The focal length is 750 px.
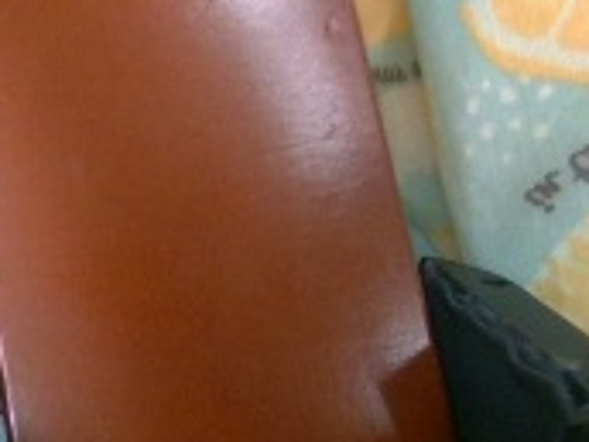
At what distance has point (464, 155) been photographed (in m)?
0.108

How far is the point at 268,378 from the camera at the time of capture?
8.6 cm

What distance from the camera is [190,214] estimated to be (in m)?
0.088

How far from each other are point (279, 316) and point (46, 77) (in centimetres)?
4.0

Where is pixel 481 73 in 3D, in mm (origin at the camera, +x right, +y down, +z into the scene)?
(24, -19, 107)

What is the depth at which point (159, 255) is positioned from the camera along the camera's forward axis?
86mm

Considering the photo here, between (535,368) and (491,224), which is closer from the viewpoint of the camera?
(535,368)

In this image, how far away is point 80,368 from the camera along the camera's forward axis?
0.270ft

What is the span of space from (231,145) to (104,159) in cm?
1.5

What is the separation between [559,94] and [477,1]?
0.017 metres

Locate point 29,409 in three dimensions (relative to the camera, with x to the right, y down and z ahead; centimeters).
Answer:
(-3.0, 2.2, 8.0)

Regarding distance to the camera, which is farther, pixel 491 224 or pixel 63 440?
pixel 491 224

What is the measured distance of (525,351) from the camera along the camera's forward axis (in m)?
0.077

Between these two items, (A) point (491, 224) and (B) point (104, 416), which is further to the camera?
(A) point (491, 224)

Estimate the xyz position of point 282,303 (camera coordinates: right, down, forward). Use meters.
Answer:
(-0.002, 0.010, 0.088)

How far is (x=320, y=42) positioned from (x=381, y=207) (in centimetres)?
2.1

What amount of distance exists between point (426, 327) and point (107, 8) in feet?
0.176

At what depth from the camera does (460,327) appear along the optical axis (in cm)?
8.6

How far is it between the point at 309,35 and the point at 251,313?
3.4 cm

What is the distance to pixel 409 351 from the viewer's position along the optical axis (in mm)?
89

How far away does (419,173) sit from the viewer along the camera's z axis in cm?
11.0
